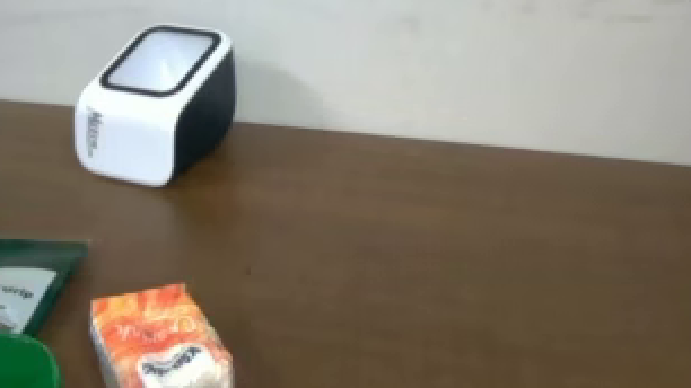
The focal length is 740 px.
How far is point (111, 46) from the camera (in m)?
0.660
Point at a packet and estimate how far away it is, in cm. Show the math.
Pixel: (165, 357)
Edges: (103, 368), (212, 332)
Span in the image = √((212 − 103)² + (368 − 332)²) = 115 px
Physical span ≈ 5.3 cm
Depth = focal length × physical span ÷ span in the image = 740 × 5.3 ÷ 115 = 34.1 cm
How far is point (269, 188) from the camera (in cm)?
55.0
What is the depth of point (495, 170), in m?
0.575
